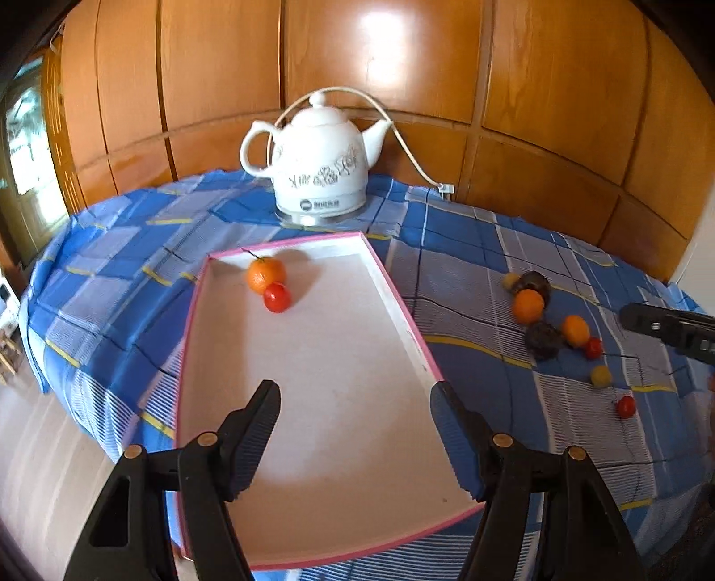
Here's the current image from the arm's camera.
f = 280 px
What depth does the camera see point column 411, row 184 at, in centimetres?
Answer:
~51.3 cm
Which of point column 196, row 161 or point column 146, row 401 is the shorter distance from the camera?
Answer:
Point column 146, row 401
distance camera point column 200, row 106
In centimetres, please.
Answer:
~44.3 cm
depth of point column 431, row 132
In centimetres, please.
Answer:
~42.7 cm
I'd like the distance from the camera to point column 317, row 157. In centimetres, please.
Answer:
~32.2 cm
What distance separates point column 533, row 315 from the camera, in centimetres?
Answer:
~24.8 cm
